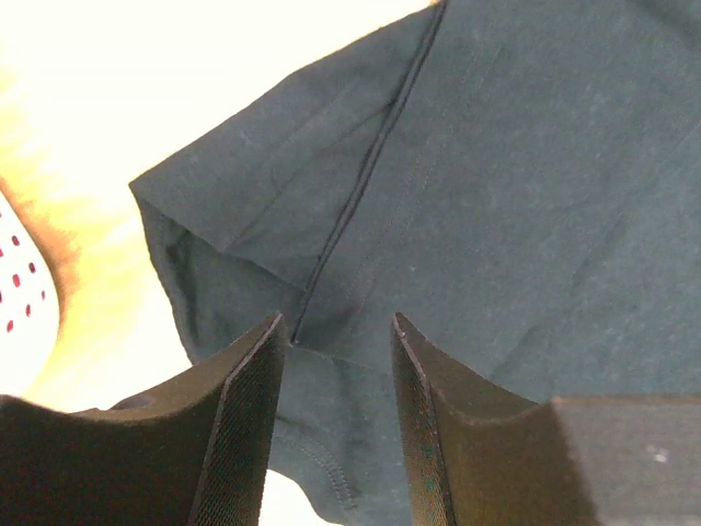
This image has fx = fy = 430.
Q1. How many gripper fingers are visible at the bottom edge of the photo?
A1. Two gripper fingers are visible.

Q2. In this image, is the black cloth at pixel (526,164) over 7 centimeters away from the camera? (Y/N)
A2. Y

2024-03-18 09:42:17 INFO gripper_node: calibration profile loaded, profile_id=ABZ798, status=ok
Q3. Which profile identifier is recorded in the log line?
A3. ABZ798

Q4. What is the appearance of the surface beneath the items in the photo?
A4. The items rest on a pale, brightly lit surface with a yellowish tint toward the left.

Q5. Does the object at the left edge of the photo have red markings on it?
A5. Yes, it does.

